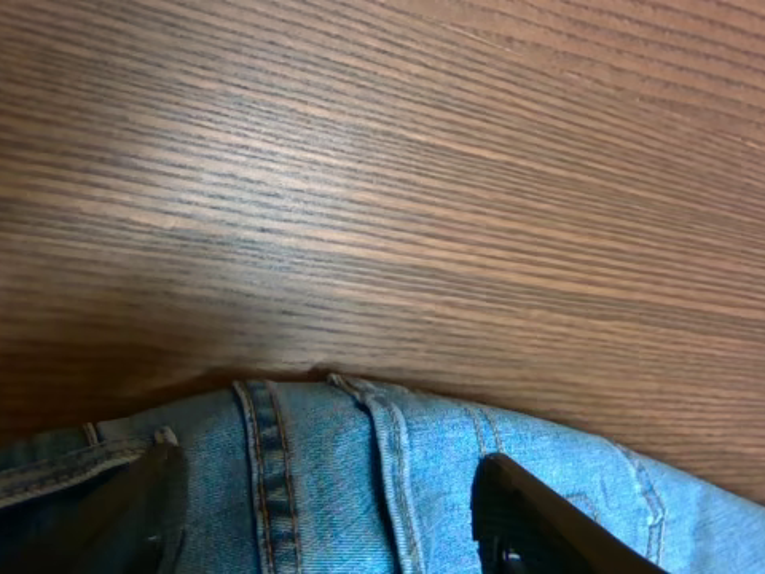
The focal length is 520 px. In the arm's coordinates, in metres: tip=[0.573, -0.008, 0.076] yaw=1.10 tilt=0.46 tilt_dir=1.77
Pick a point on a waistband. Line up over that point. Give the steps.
Waistband: at (300, 418)
Where the gripper would land: (254, 366)
Gap right in the image ~ 0.009 m
Gap up in the image ~ -0.010 m
Image right, in the arm's axes = (cos(yaw), sin(yaw)) = (cos(1.10), sin(1.10)) = (0.454, 0.891)
Image up, in the arm's axes = (-sin(yaw), cos(yaw)) = (-0.891, 0.454)
Move = gap right * image right + gap up * image up = 0.009 * (0.454, 0.891) + (-0.010) * (-0.891, 0.454) = (0.013, 0.003) m
Goal = tip + move = (0.573, -0.008) + (0.013, 0.003) = (0.586, -0.005) m
Distance to move = sqrt(0.013**2 + 0.003**2) = 0.013 m
Lined up before the move (within 0.02 m)? 0.013 < 0.02, so yes
